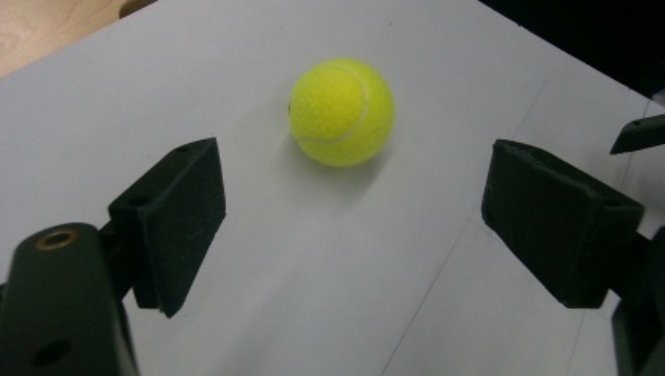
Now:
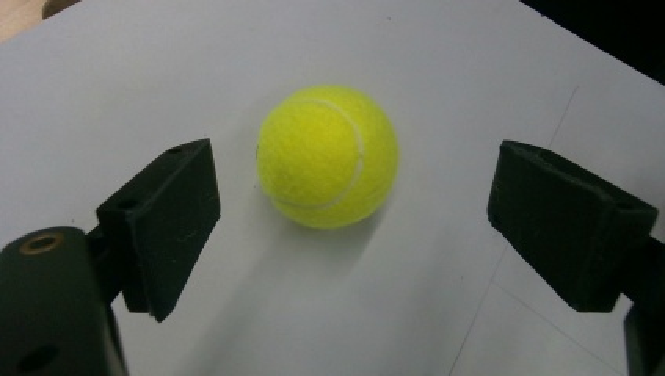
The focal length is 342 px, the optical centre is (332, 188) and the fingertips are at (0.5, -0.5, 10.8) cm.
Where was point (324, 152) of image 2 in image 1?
[340, 99]
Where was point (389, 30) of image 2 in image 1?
[392, 31]
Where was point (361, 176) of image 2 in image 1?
[366, 117]
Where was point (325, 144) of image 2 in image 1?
[341, 93]
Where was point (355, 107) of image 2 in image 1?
[362, 70]
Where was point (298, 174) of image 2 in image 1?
[322, 115]
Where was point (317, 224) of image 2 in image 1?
[331, 160]
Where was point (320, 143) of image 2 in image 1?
[338, 92]
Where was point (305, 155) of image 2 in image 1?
[326, 101]
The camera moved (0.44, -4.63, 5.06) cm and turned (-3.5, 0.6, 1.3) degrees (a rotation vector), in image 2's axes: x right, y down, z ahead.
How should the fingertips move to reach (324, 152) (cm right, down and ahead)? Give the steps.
In image 1: (340, 99)
Lens distortion: small
With the camera's turn undone = (340, 99) rotated by (3.5, -0.6, -1.3) degrees = (334, 76)
Parallax in y = 76 − 152 = -76 px
Pixels from centre = 76 − 188 = -112 px
Depth = (focal length × move down − pixels from centre × move ahead) / parallax = (342 × (-4.63) − (-112) × 5.06) / (-76) = (-1583.46 − (-566.72)) / (-76) = -1016.74 / (-76) = 13.4 cm
Right of the camera = (x − centre x) × depth / focal length = (324 − 332) × 13.4 / 342 = -0.3 cm
Down from the camera = (y − centre y) × depth / focal length = (152 − 188) × 13.4 / 342 = -1.4 cm
Offset = (right, down, depth) − fingertips = (-0.3, -1.4, 13.4) − (0.5, -0.5, 10.8) = (-0.8, -0.9, 2.6) cm
Would closing now pinch that exact spot? no
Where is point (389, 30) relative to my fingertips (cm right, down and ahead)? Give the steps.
In image 1: (392, 31)
Lens distortion: small
With the camera's turn undone = (392, 31) rotated by (3.5, -0.6, -1.3) degrees = (386, 4)
Parallax in y = 4 − 30 = -26 px
Pixels from centre = 4 − 188 = -184 px
Depth = (focal length × move down − pixels from centre × move ahead) / parallax = (342 × (-4.63) − (-184) × 5.06) / (-26) = (-1583.46 − (-931.04)) / (-26) = -652.42 / (-26) = 25.1 cm
Right of the camera = (x − centre x) × depth / focal length = (389 − 332) × 25.1 / 342 = 4.2 cm
Down from the camera = (y − centre y) × depth / focal length = (30 − 188) × 25.1 / 342 = -11.6 cm
Offset = (right, down, depth) − fingertips = (4.2, -11.6, 25.1) − (0.5, -0.5, 10.8) = (3.7, -11.1, 14.3) cm
Would closing now pinch that exact spot? no
